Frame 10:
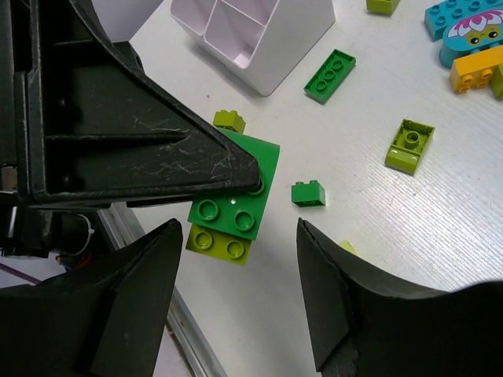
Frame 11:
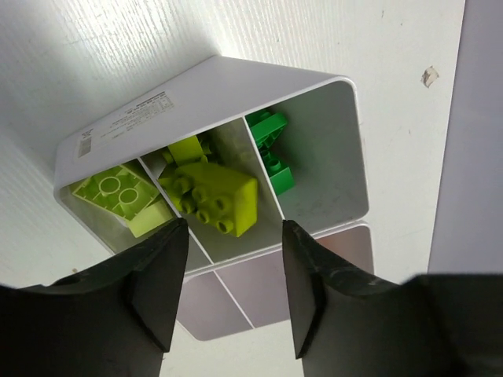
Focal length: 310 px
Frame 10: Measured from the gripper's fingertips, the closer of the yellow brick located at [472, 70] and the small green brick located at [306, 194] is the small green brick.
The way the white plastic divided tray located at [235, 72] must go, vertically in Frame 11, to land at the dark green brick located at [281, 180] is down.
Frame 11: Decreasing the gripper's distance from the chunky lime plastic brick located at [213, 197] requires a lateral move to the left.
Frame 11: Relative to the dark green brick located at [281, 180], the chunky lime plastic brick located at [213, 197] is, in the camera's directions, 4.4 cm left, 1.1 cm down and 5.7 cm back.
